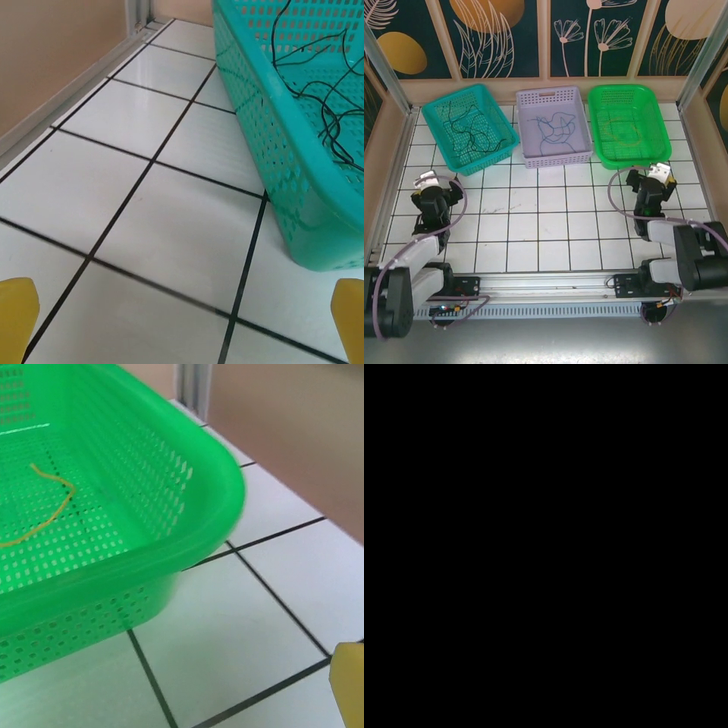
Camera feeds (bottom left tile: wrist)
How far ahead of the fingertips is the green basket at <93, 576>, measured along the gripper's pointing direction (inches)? Something like 1.5 in.
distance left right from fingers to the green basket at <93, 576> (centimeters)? About 2.4 cm left, I think.
